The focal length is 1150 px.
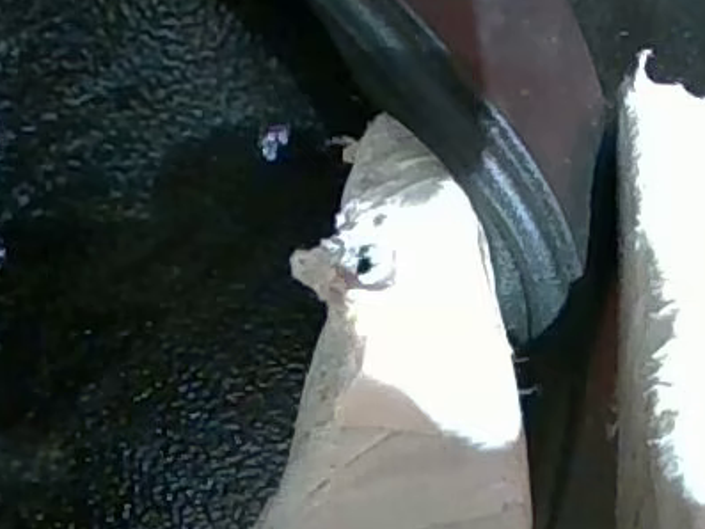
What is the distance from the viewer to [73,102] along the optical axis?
0.120 m

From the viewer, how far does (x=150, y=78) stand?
0.124m

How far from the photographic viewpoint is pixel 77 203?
12.4cm

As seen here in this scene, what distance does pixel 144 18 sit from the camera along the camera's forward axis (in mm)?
122
